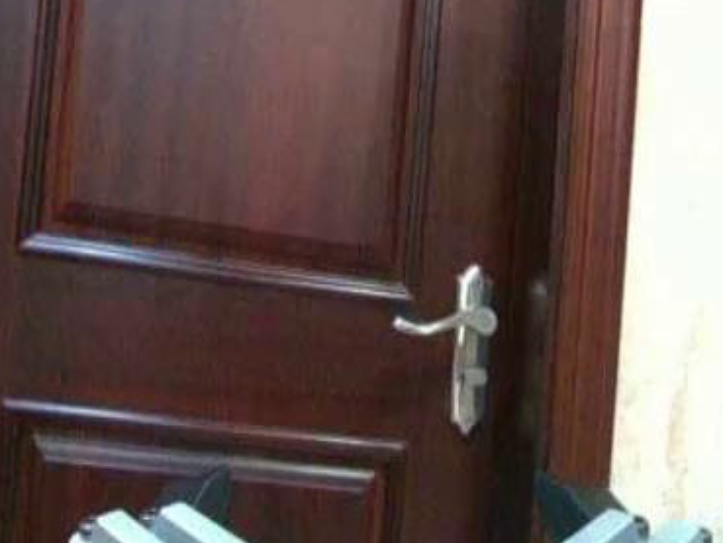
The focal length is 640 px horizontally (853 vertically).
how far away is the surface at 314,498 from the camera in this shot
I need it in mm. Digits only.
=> 722
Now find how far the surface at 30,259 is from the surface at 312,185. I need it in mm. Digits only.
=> 309
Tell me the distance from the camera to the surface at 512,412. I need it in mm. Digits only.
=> 722
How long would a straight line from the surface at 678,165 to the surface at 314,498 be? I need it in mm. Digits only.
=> 483
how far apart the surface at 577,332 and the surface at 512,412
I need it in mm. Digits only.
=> 111
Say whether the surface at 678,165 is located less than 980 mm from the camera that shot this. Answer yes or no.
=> Yes
